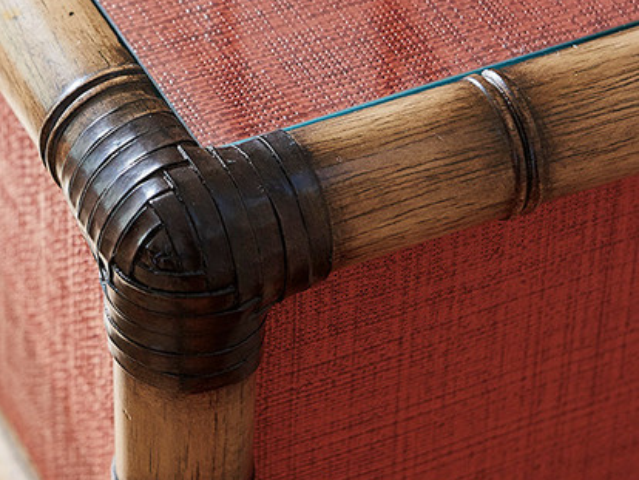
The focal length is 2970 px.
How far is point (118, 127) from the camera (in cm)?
73.7
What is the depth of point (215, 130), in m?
0.739
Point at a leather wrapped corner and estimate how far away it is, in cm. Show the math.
Pixel: (184, 229)
Edge pixels: (91, 81), (258, 358)
Apparent size = √((258 - 91)² + (358 - 81)²) = 323 px
Actual size ≈ 7.9 cm
Depth = focal length × actual size / apparent size = 2970 × 7.9 / 323 = 72.6 cm
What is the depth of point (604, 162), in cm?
75.5
